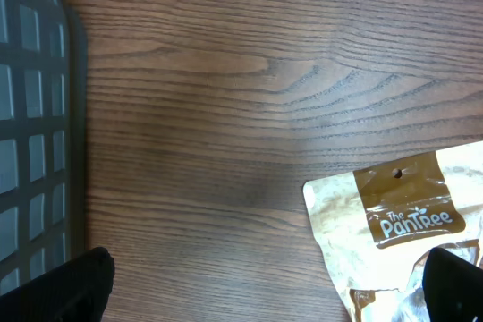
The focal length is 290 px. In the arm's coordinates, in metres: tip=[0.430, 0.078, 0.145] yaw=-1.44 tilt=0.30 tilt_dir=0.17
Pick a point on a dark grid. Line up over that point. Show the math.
Dark grid: at (7, 54)
Where the gripper would land: (265, 173)
Offset right in the image ≈ -0.124 m
Offset up in the image ≈ 0.077 m
Image right, in the arm's axes = (cos(yaw), sin(yaw)) = (cos(-1.44), sin(-1.44)) = (0.130, -0.991)
Image up, in the arm's axes = (-sin(yaw), cos(yaw)) = (0.991, 0.130)
Move = offset right × image right + offset up × image up = -0.124 × (0.130, -0.991) + 0.077 × (0.991, 0.130) = (0.060, 0.133) m
New position = tip + move = (0.430, 0.078) + (0.060, 0.133) = (0.490, 0.211) m
Distance to move = √(0.060² + 0.133²) = 0.146 m
Lined up before moving (within 0.02 m)? 0.146 ≥ 0.02, so no
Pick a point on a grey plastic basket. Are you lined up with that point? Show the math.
Grey plastic basket: at (31, 37)
Where the gripper would land: (265, 173)
Offset right in the image ≈ -0.126 m
Offset up in the image ≈ 0.089 m
Image right, in the arm's axes = (cos(yaw), sin(yaw)) = (cos(-1.44), sin(-1.44)) = (0.130, -0.991)
Image up, in the arm's axes = (-sin(yaw), cos(yaw)) = (0.991, 0.130)
Move = offset right × image right + offset up × image up = -0.126 × (0.130, -0.991) + 0.089 × (0.991, 0.130) = (0.072, 0.136) m
New position = tip + move = (0.430, 0.078) + (0.072, 0.136) = (0.502, 0.214) m
Distance to move = √(0.072² + 0.136²) = 0.154 m
Lined up (within 0.02 m)? 0.154 ≥ 0.02, so no
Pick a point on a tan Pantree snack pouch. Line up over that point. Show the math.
Tan Pantree snack pouch: at (410, 205)
Where the gripper would land: (265, 173)
Offset right in the image ≈ 0.126 m
Offset up in the image ≈ -0.027 m
Image right, in the arm's axes = (cos(yaw), sin(yaw)) = (cos(-1.44), sin(-1.44)) = (0.130, -0.991)
Image up, in the arm's axes = (-sin(yaw), cos(yaw)) = (0.991, 0.130)
Move = offset right × image right + offset up × image up = 0.126 × (0.130, -0.991) + (-0.027) × (0.991, 0.130) = (-0.010, -0.128) m
New position = tip + move = (0.430, 0.078) + (-0.010, -0.128) = (0.420, -0.050) m
Distance to move = √((-0.010)² + (-0.128)²) = 0.128 m
Lined up before moving (within 0.02 m)? 0.128 ≥ 0.02, so no
